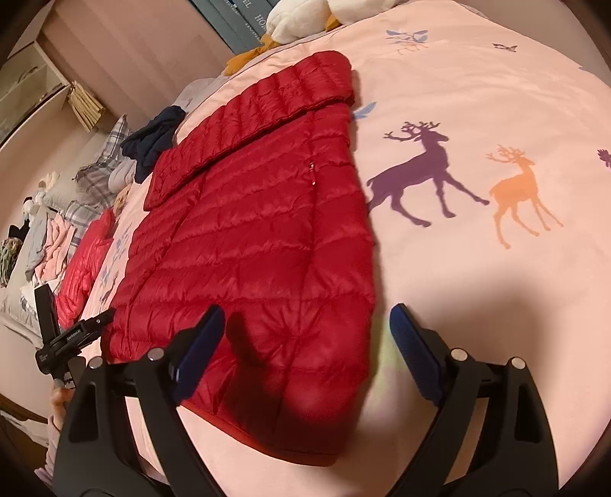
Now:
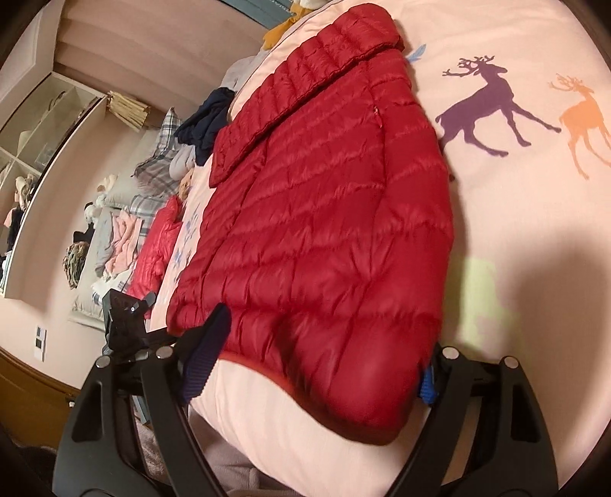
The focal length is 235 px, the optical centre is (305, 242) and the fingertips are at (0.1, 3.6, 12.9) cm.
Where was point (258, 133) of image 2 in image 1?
[198, 166]
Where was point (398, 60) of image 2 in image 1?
[343, 116]
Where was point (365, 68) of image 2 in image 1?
[311, 119]
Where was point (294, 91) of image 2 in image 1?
[240, 131]
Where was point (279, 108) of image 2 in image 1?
[222, 145]
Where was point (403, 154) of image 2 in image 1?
[331, 219]
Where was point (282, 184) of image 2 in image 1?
[212, 224]
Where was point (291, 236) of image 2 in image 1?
[216, 280]
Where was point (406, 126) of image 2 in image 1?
[337, 189]
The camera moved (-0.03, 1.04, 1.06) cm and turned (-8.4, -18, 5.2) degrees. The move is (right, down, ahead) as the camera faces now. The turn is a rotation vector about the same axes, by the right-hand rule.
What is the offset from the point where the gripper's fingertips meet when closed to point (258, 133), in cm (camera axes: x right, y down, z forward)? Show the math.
Same point in image 1: (198, 166)
Lens distortion: too large to triangulate
Estimated depth ~ 29.4 cm
Right of the camera ~ -6.5 cm
Down from the camera ~ -14.9 cm
From the fingertips = (right, down, depth) - fingertips = (-6.5, -14.9, 29.4) - (0.1, 3.6, 12.9) = (-6.6, -18.5, 16.5) cm
Would closing now pinch that exact spot? no
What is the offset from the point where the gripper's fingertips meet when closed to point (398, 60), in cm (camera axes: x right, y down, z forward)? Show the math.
Same point in image 1: (343, 116)
Lens distortion: too large to triangulate
Estimated depth ~ 15.0 cm
Right of the camera ~ 8.2 cm
Down from the camera ~ -16.3 cm
From the fingertips = (right, down, depth) - fingertips = (8.2, -16.3, 15.0) - (0.1, 3.6, 12.9) = (8.1, -19.9, 2.1) cm
Would closing now pinch that exact spot? no
